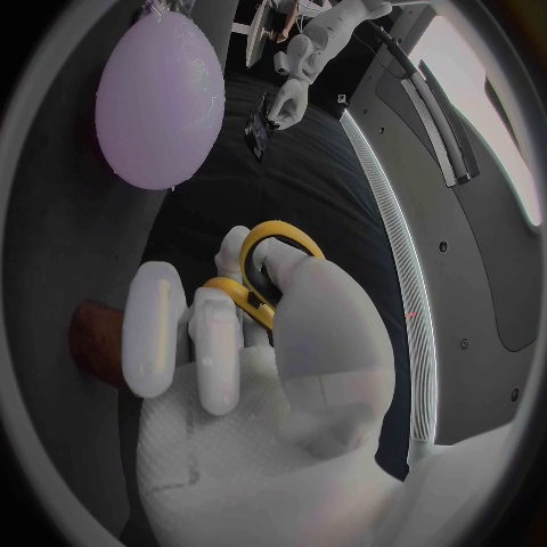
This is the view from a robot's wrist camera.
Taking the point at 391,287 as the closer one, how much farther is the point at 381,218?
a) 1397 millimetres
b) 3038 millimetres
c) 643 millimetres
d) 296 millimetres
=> d)
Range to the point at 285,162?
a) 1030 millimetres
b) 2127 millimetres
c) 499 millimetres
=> a)
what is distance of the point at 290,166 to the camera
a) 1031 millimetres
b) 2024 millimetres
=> a)
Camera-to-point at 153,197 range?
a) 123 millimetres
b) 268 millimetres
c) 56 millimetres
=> b)
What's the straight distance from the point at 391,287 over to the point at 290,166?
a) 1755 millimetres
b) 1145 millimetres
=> b)
